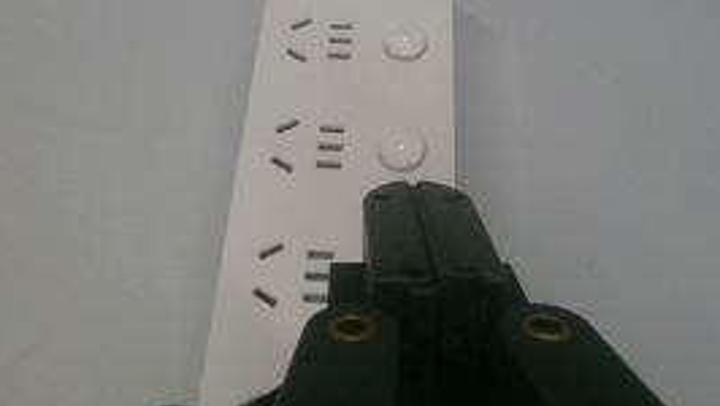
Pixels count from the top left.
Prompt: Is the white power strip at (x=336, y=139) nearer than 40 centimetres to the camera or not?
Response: yes

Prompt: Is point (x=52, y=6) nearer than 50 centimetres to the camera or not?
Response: yes

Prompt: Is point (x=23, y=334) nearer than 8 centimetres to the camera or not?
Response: no

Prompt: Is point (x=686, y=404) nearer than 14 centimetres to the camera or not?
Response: no

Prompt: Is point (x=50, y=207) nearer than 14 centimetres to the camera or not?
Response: no

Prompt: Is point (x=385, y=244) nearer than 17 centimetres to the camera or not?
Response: yes

